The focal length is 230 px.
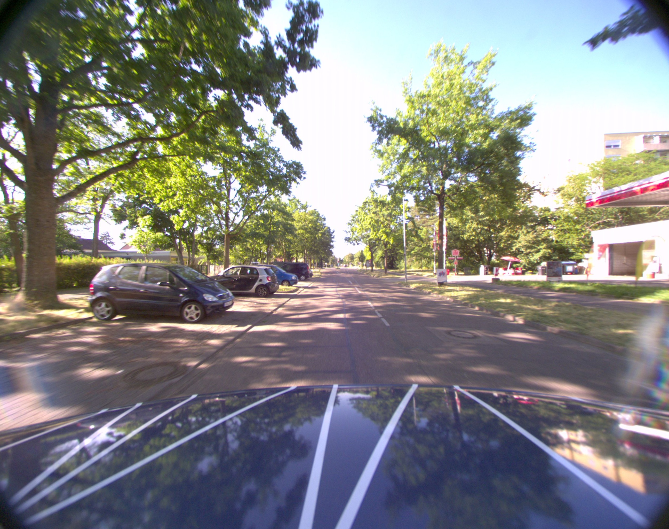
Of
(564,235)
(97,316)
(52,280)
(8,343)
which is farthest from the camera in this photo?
(564,235)

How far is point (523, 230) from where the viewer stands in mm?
28292

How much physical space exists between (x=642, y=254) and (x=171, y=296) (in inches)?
741

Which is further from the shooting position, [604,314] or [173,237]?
[173,237]

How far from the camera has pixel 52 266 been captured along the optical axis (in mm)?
7456

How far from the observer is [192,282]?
695cm

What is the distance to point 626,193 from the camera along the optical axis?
1215 centimetres

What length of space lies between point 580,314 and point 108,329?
13.4 m

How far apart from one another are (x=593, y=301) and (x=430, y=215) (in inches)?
2116

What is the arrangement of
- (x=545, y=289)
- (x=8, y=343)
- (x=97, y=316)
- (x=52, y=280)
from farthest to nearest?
(x=545, y=289) → (x=52, y=280) → (x=97, y=316) → (x=8, y=343)

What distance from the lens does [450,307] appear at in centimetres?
926

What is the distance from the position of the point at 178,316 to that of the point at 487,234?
3261 centimetres

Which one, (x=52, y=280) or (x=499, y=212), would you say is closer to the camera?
(x=52, y=280)

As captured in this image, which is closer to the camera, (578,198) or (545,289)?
(545,289)

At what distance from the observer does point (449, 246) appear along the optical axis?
3257 cm

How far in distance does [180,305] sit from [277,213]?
26.4 metres

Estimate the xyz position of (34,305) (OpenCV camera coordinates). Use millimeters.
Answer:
(-9014, 1137, 7027)

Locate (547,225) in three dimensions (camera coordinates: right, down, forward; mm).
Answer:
(26851, -5262, 29853)

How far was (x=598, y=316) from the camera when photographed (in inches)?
273

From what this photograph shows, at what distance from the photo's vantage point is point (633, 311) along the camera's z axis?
7.71 m

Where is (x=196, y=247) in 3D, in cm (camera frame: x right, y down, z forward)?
(-1753, -249, 2961)

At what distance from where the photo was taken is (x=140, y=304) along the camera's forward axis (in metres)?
6.25

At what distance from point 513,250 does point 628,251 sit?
28.9 ft
